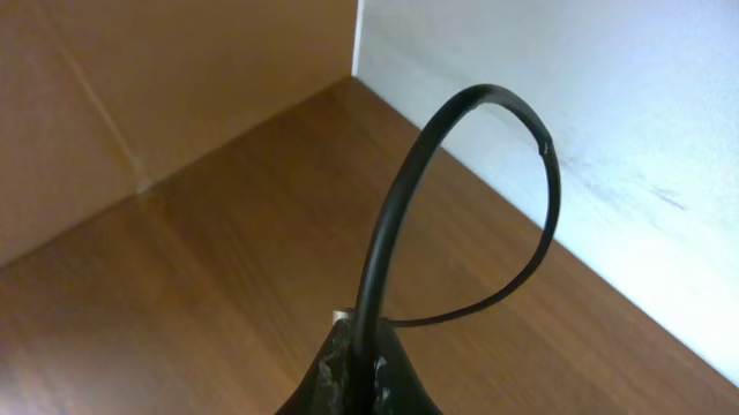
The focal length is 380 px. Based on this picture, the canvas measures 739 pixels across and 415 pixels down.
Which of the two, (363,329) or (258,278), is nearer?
(363,329)

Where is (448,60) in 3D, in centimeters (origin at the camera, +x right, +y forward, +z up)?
(11.8, 56.3, 22.3)

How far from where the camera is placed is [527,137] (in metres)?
0.538

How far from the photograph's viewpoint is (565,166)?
0.519 meters

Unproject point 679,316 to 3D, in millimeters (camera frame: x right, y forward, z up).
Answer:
(432, 518, -152)

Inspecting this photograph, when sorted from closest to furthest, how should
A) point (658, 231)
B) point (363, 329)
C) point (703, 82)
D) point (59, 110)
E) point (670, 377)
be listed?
point (363, 329) < point (703, 82) < point (59, 110) < point (658, 231) < point (670, 377)

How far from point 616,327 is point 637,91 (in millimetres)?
333

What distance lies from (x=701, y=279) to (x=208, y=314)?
62.5 centimetres

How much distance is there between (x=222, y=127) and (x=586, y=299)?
609 mm

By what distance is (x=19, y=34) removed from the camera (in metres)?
0.331

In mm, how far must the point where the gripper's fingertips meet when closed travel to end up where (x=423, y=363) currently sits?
419

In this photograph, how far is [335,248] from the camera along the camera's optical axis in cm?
54.2

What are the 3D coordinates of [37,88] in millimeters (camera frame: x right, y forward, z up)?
(-329, 367, 119)

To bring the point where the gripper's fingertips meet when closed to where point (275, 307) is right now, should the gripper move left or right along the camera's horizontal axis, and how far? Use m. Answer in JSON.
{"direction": "left", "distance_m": 0.123}

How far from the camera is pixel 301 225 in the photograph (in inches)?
21.84

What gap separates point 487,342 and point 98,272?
0.518 metres

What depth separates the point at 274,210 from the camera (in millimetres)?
562

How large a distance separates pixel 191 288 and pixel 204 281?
1.8 cm

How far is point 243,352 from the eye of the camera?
0.454 meters

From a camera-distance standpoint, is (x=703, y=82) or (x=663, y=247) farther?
(x=663, y=247)

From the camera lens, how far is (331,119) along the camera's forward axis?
26.54 inches

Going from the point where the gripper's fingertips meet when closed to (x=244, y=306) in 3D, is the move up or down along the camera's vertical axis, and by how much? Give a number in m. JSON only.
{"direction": "down", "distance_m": 0.093}

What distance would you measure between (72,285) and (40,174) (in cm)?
14.3

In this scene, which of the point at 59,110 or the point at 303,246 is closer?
the point at 59,110

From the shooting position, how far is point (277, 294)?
1.629 feet

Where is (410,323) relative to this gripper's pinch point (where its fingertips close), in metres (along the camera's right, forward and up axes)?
(0.053, 0.391, -0.116)

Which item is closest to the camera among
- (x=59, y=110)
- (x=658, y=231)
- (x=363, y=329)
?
(x=363, y=329)
